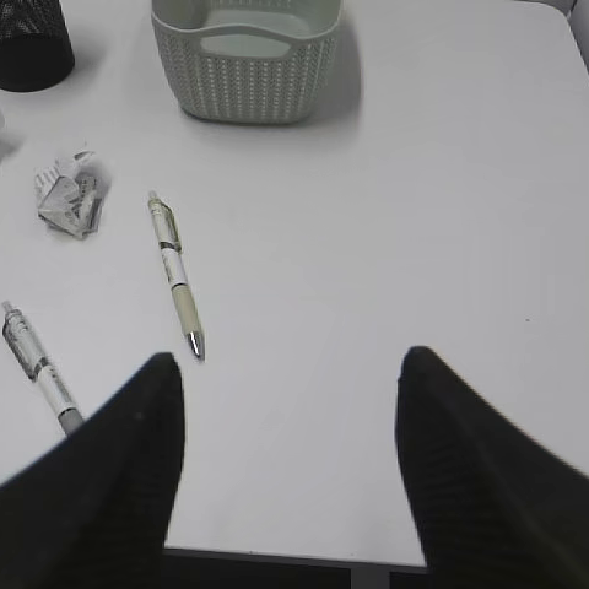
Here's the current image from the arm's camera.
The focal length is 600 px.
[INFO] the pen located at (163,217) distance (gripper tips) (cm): 33.6
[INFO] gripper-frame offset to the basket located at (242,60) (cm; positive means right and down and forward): [-3.2, -3.1, 37.2]
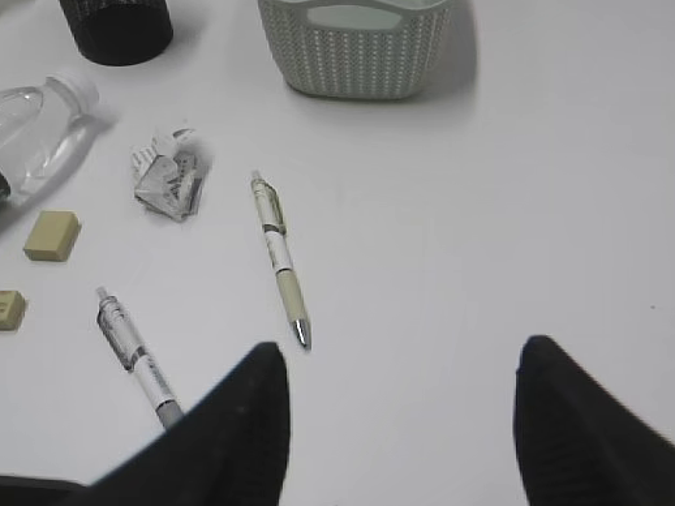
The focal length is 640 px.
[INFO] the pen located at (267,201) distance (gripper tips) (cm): 33.6
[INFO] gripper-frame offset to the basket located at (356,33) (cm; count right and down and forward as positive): [-2.8, -3.0, 37.4]
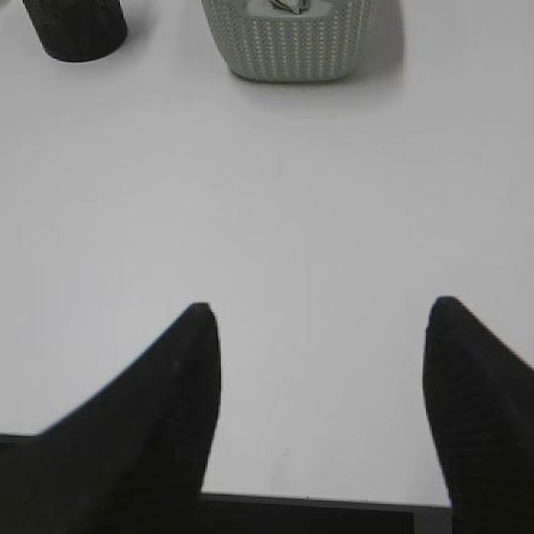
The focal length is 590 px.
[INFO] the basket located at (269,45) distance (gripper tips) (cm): 39.1
